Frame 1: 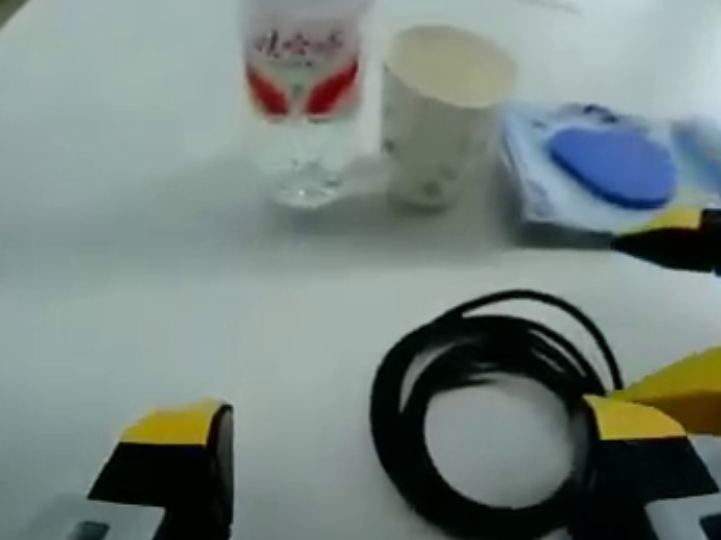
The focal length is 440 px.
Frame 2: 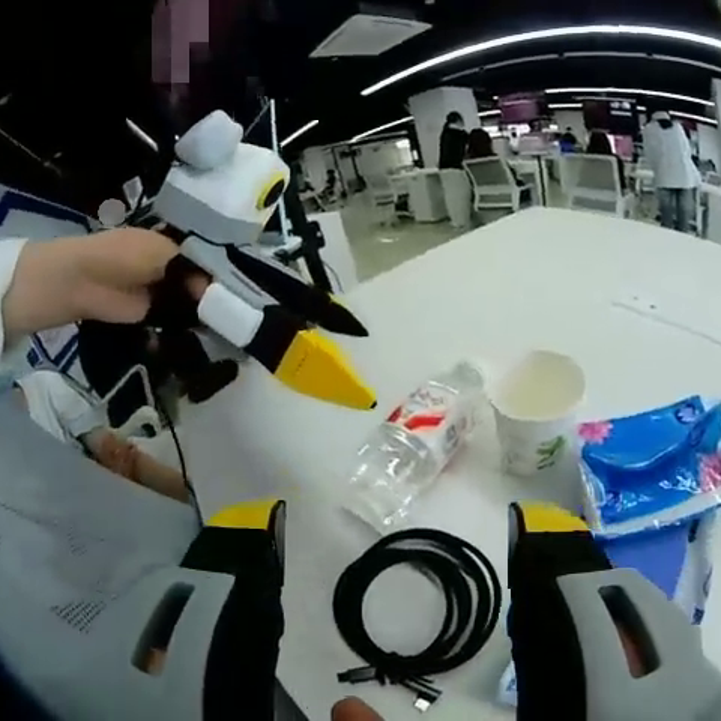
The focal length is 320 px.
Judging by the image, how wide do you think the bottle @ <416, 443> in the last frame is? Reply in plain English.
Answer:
In reality, the bottle @ <416, 443> in the last frame is 6.0 cm wide.
